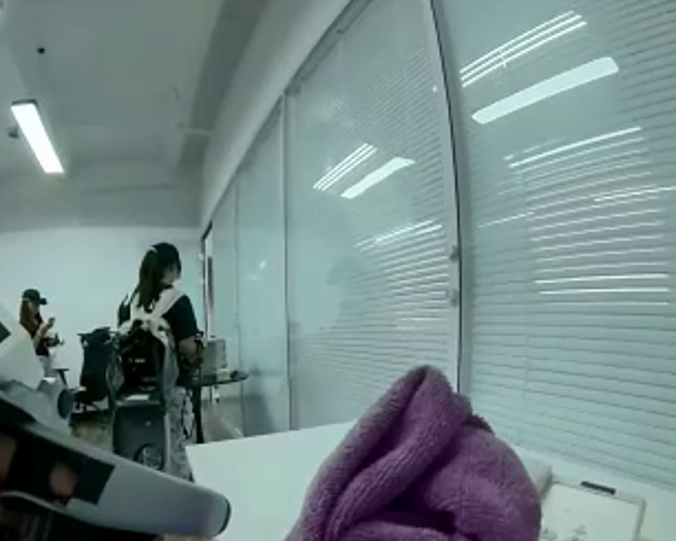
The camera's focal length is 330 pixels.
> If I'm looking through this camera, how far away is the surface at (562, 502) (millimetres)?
257 mm.
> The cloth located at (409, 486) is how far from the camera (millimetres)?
88 mm.
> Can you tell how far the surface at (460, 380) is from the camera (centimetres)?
76.5 cm.
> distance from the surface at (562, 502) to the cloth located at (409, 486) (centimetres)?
32.2 cm.
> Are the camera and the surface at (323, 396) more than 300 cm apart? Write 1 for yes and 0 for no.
0
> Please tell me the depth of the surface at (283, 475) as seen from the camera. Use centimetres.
47.4 cm.
